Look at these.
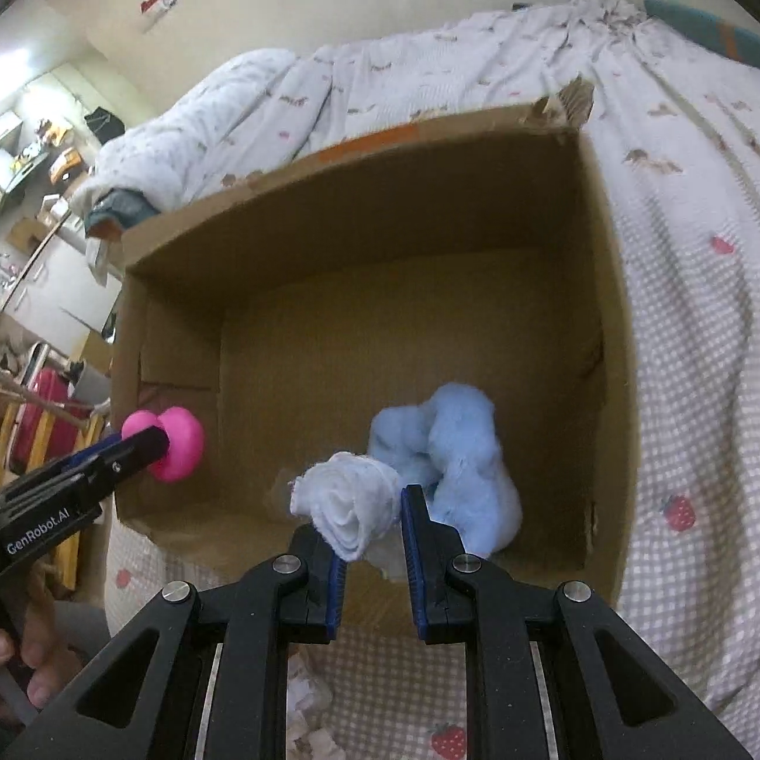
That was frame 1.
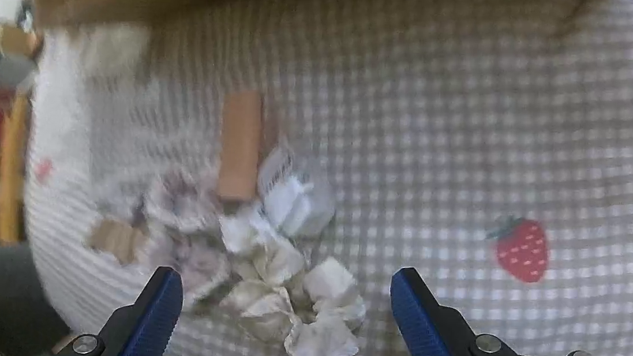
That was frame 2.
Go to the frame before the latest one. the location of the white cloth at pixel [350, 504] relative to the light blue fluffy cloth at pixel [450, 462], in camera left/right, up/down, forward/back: 38 mm left, 3 mm down and 52 mm back
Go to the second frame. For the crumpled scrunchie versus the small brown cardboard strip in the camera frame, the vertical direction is down.
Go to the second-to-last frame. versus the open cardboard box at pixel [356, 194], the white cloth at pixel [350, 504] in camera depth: closer
